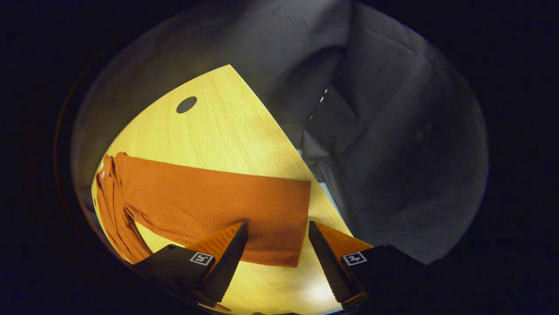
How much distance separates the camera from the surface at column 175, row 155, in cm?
Depth: 17.4 centimetres.
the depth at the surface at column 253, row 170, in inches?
I'd estimate 6.4 inches.
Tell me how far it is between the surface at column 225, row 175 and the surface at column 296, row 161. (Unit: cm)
The distance is about 8.8 centimetres.
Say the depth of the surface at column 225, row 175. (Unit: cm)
The depth is 16.0 centimetres.
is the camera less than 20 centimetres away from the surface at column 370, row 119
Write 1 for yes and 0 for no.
0
